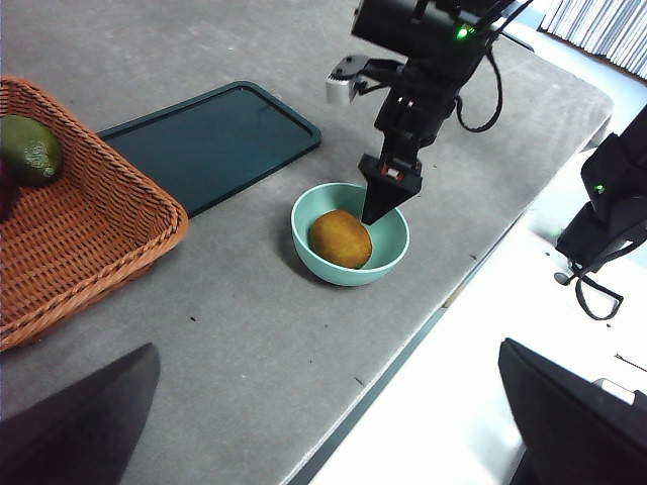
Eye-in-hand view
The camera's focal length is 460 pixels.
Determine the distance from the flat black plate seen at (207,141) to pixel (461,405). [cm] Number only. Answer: 41.2
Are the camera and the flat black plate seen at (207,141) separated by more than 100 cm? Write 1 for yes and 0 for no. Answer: 0
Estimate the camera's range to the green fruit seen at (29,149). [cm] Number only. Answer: 42.7
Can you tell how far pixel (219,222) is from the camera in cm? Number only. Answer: 49.2
